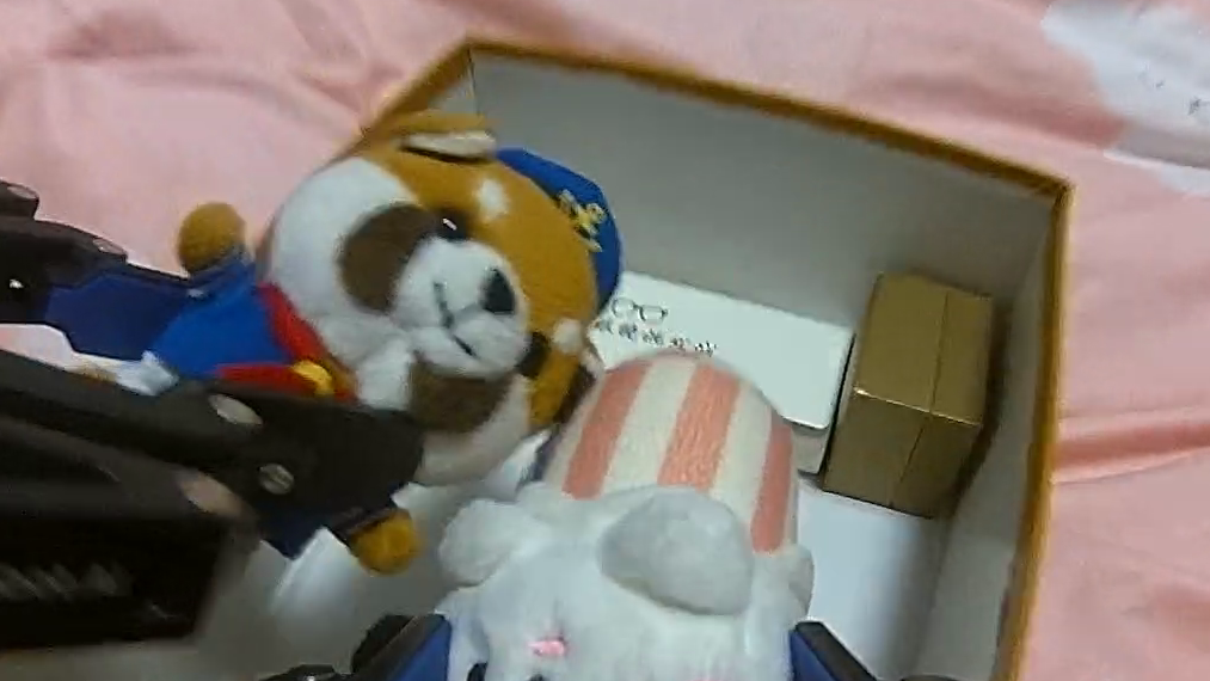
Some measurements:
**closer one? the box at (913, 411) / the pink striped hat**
The pink striped hat.

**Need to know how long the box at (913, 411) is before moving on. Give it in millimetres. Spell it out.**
Eighty millimetres.

